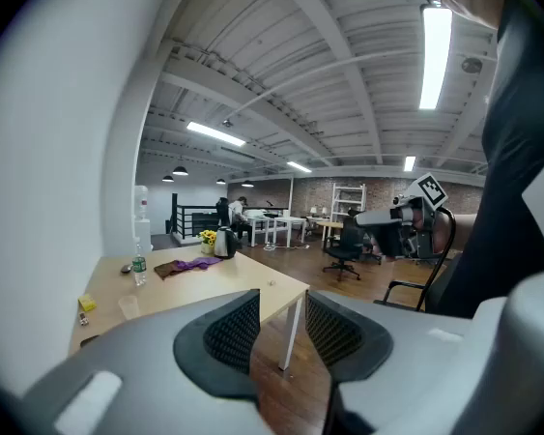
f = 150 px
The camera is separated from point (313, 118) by 2.60 m.
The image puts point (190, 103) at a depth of 2.19 m.
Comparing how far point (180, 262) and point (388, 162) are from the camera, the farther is point (388, 162).
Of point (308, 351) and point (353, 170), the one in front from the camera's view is point (308, 351).
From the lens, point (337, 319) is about 0.06 m away.
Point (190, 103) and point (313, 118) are 2.42 m apart.
